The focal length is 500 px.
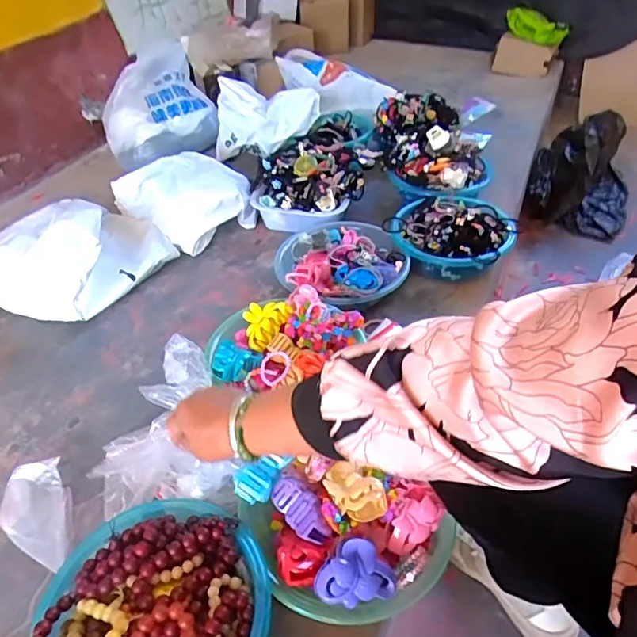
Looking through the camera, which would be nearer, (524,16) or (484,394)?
(484,394)

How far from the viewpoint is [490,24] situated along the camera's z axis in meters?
2.037

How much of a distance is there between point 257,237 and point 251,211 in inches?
2.27

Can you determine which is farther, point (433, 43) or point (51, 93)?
point (433, 43)

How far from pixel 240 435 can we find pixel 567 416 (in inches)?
10.82

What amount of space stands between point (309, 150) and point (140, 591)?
2.900 feet

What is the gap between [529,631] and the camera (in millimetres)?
651

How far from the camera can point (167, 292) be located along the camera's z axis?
0.969 metres

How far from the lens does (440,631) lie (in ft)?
2.244

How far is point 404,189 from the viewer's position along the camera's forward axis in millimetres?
1095

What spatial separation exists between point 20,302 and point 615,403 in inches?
38.29

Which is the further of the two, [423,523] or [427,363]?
[423,523]

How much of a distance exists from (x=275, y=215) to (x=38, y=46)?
2.643ft

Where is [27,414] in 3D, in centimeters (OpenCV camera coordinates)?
(-44.8, 14.8, 76.2)

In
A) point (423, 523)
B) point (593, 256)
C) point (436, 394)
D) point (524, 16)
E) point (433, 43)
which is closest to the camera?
point (436, 394)

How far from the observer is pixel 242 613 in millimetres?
482

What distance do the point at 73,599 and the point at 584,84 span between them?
227.5 centimetres

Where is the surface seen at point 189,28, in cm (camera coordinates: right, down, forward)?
(-47.4, -106.9, 182.6)

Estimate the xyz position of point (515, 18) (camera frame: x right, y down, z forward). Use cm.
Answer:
(72.5, -110.4, 182.5)

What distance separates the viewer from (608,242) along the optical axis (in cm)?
132.0

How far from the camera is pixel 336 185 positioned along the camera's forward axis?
1035 mm

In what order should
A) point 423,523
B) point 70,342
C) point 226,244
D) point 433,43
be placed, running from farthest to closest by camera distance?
point 433,43, point 226,244, point 70,342, point 423,523

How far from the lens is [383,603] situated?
1.588 ft
